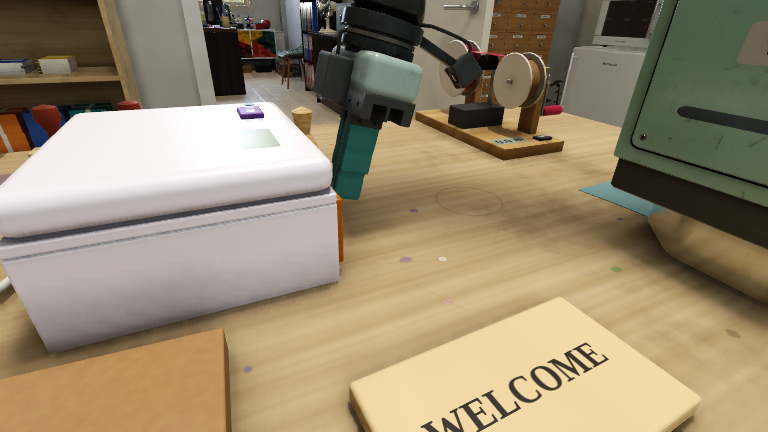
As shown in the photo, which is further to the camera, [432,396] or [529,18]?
[529,18]

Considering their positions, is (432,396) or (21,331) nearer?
(432,396)

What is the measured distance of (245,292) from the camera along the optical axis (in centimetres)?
25.9

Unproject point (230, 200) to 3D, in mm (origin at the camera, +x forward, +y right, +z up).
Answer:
(228, -93, 9)

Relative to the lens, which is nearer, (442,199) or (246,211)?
(246,211)

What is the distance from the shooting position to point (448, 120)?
659 mm

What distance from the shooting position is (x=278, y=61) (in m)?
6.794

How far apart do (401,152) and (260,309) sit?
14.44 inches

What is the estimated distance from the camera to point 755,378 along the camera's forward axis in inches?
8.67

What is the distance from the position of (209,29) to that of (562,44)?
4.007 meters

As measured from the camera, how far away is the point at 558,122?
76.6cm

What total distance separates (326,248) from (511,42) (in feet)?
8.149

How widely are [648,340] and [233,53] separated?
5473 millimetres

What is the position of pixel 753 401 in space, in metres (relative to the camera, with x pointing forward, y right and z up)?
(0.207, 0.203, -0.102)

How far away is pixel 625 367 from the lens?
208mm

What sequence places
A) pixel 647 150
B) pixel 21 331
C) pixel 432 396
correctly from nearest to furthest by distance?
pixel 432 396
pixel 21 331
pixel 647 150

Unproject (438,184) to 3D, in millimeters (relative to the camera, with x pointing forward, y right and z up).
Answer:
(465, 67, 39)

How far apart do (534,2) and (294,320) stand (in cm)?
263.4

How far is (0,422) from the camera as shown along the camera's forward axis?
165 mm

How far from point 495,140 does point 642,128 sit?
0.922ft

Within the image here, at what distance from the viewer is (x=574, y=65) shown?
2.321m

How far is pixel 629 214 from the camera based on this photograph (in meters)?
0.405

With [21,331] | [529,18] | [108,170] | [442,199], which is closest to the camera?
[108,170]
